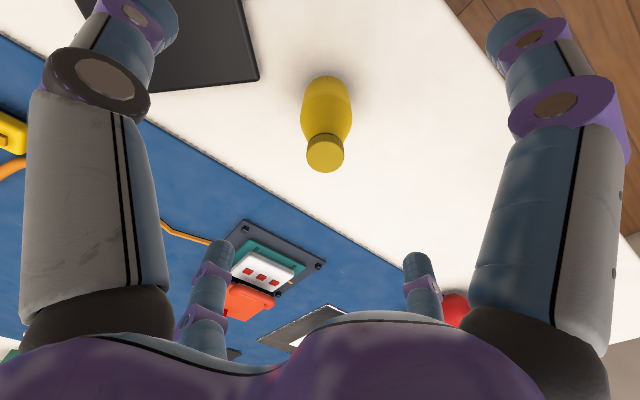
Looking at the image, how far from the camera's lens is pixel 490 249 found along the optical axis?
0.198 ft

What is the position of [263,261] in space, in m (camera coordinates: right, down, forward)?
(-0.099, 0.107, 0.480)

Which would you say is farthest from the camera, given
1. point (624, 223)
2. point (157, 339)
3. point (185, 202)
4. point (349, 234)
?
point (624, 223)

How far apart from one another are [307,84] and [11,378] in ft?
1.061

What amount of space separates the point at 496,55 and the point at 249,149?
12.40 inches

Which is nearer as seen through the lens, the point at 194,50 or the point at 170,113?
the point at 194,50

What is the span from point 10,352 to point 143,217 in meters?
1.364

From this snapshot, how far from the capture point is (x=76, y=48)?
0.069 m

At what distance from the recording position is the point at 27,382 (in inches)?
1.36

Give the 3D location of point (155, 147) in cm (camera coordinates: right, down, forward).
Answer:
(-22.1, -7.1, 36.9)

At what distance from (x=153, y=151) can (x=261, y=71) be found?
0.190 metres

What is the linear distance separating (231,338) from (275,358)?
0.600 ft

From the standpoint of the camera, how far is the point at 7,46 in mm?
292

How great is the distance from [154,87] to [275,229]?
0.264 m

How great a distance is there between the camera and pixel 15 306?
68.7 cm

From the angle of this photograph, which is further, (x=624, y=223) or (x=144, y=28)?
(x=624, y=223)

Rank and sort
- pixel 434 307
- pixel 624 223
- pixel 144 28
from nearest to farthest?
pixel 144 28, pixel 434 307, pixel 624 223

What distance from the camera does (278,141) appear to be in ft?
1.205

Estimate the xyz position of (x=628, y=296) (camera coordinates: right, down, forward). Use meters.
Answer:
(0.669, 0.209, 0.596)

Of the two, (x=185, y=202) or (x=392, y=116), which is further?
(x=185, y=202)

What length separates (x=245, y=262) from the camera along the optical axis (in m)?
0.478

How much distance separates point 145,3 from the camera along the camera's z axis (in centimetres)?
10.2

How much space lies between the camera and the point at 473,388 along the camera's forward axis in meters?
0.026
